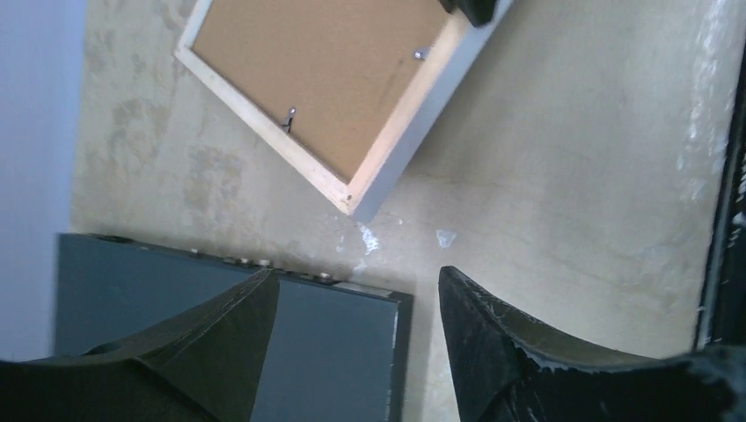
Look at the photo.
[request] Given the gripper's current pointing direction, how far ahead of the fingertips is the black board at (317, 352), in cm? Leave out the unit.
[reply] 4.7
[request] What's the horizontal offset of the black board at (317, 352) from the tool tip in this view, in cm?
[reply] 4.4 left
